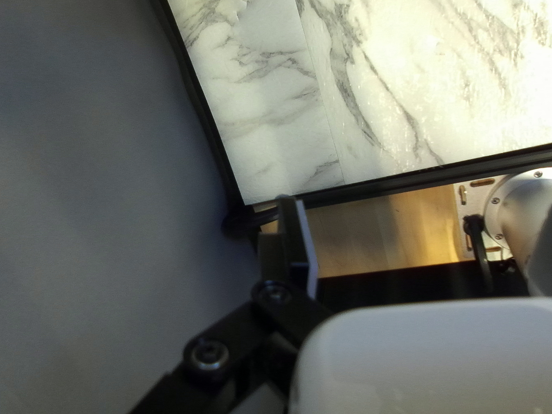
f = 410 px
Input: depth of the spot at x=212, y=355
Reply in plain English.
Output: 3.5 inches, roughly.
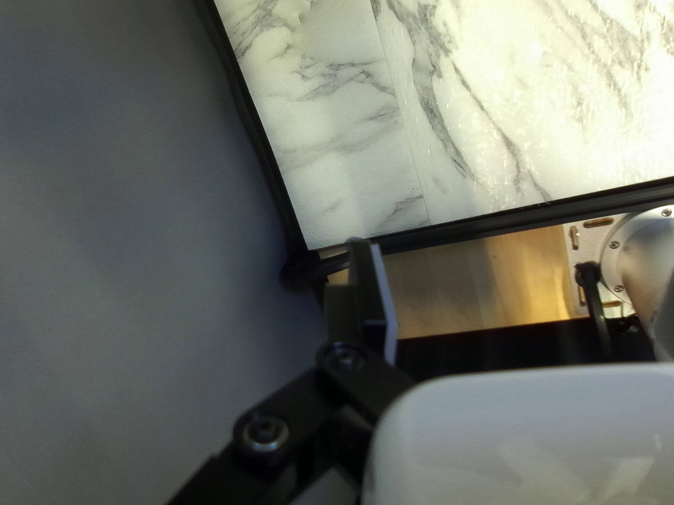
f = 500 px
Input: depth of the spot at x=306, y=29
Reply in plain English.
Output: 20.7 inches, roughly.
